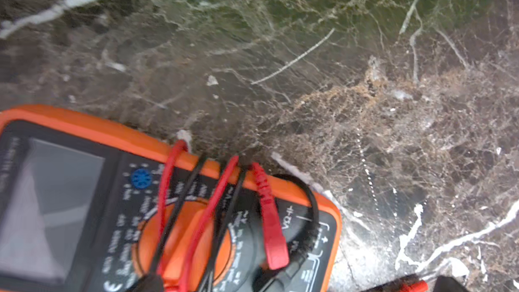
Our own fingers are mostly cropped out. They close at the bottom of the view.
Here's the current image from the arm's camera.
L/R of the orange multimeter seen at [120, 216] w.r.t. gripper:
Left.
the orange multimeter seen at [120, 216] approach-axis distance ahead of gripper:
0.039 metres.
